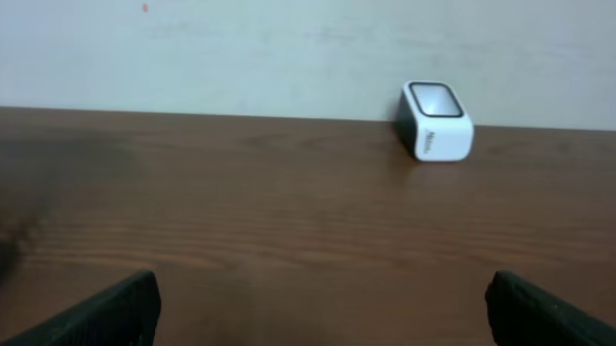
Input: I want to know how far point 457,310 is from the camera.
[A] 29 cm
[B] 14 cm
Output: A
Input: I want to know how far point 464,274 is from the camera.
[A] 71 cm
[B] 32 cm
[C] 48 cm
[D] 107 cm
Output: B
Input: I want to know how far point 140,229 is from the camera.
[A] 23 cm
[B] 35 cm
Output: B
